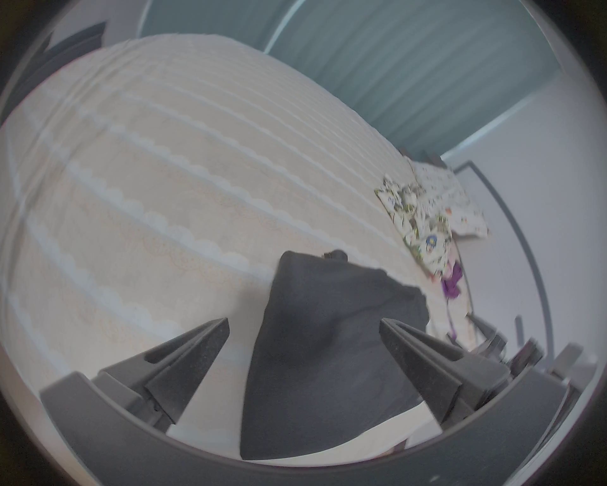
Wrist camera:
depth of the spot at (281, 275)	14.9 cm
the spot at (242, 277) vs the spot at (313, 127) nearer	the spot at (242, 277)
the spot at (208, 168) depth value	16.7 cm
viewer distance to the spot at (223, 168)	17.9 cm
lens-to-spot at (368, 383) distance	14.5 cm
